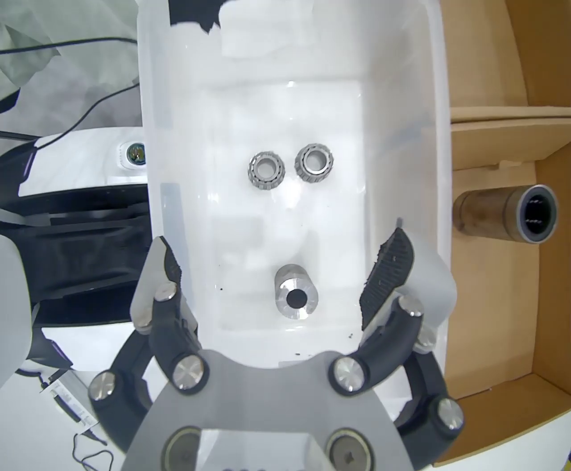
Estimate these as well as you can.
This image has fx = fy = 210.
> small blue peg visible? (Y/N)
N
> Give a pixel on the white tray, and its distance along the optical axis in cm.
(x=178, y=133), 22.1 cm
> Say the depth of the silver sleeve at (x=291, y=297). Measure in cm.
18.4 cm
